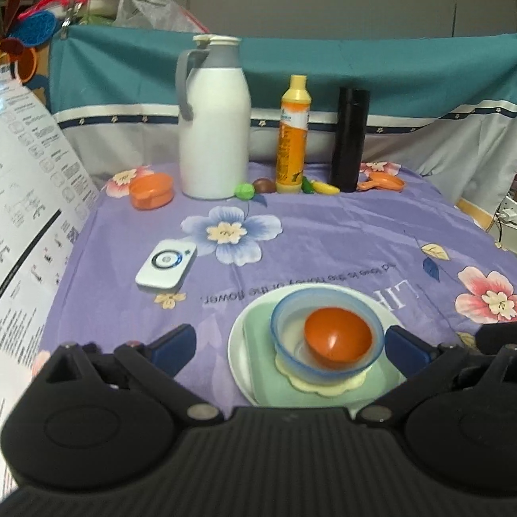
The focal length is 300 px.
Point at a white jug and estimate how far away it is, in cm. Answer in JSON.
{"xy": [214, 139], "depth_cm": 49.3}
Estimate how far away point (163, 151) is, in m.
0.62
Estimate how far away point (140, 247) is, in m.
0.41
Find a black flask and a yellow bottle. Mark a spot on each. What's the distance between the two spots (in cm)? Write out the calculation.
Black flask: pixel (349, 139), depth: about 57.2 cm
Yellow bottle: pixel (292, 135), depth: about 52.1 cm
Difference in the image plane: about 12.0 cm
Depth difference = 57.2 - 52.1 = 5.1 cm
Distance = sqrt(difference in the image plane^2 + depth difference^2) = sqrt(12.0^2 + 5.1^2) = 13.0 cm
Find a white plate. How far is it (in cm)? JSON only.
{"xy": [238, 346], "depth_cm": 27.4}
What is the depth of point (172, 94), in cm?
55.6
